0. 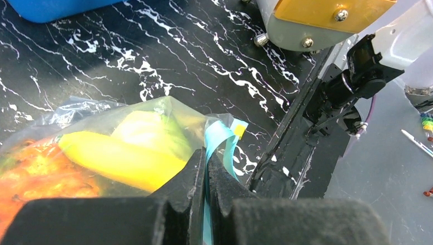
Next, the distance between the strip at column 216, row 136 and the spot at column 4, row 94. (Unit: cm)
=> 30.1 cm.
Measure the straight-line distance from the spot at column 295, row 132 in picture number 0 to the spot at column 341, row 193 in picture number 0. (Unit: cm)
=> 13.8 cm.
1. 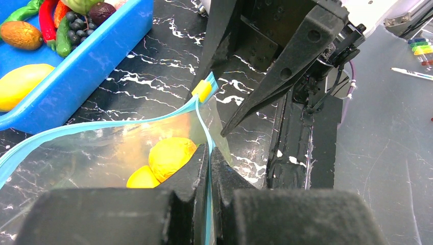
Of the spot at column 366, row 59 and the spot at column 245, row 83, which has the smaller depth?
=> The spot at column 245, row 83.
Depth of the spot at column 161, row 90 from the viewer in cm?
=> 45.3 cm.
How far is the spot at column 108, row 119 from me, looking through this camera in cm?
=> 41.4 cm.
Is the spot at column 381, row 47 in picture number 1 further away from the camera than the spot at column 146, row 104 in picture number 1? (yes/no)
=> Yes.
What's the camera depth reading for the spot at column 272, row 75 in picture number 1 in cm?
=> 16.6 cm.
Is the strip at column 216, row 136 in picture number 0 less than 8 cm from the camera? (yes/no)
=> No.
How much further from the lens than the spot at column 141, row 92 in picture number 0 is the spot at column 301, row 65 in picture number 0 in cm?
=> 18.4 cm.
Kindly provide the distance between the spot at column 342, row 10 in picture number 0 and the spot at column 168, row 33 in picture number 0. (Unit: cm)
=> 30.3 cm.
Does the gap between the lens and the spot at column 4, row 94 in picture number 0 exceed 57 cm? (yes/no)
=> No.
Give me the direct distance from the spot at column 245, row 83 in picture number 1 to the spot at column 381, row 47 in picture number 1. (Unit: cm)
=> 41.5 cm.
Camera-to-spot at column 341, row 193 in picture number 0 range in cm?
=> 44.4 cm.
